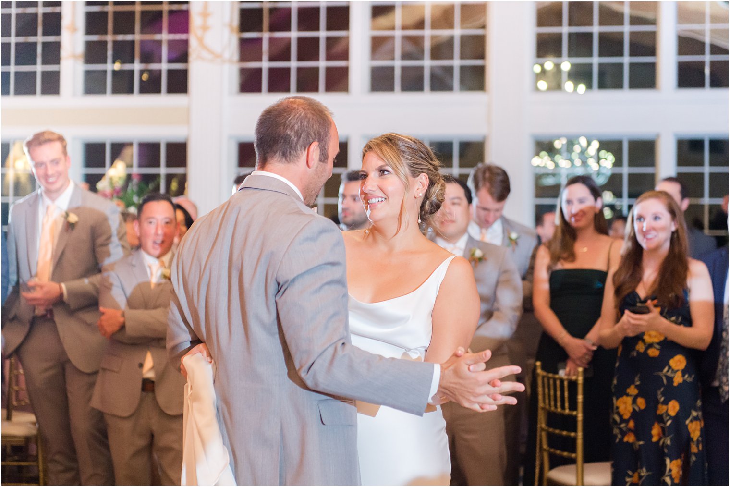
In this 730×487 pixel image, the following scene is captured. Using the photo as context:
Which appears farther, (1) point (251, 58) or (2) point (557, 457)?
(1) point (251, 58)

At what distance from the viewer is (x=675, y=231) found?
369 centimetres

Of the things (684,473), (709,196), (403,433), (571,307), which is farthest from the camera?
(709,196)

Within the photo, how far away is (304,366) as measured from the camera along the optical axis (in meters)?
1.75

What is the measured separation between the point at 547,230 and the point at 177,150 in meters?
3.78

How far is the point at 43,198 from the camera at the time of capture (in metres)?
4.68

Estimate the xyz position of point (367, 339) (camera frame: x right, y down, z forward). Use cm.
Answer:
(1, 34, 244)

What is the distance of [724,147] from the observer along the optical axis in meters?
6.64

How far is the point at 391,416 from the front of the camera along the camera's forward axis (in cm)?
240

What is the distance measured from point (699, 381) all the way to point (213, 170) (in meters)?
4.87

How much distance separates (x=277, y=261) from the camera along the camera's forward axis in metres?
1.76

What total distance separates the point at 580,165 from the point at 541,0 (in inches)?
66.9

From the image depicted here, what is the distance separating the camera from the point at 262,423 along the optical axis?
184 centimetres

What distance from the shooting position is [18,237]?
4707mm

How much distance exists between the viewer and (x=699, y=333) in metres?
3.44

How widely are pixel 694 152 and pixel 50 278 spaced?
228 inches

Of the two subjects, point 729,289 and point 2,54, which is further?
point 2,54

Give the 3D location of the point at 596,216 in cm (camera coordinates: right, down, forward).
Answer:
(147, -17, 438)

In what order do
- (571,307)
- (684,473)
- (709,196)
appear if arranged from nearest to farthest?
(684,473) < (571,307) < (709,196)

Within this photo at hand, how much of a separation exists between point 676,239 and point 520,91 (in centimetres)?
334

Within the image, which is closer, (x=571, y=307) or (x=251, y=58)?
(x=571, y=307)

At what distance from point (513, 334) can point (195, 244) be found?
2.96 meters

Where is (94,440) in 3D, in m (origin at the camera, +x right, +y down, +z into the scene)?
(-1.69, 1.23, 4.33)
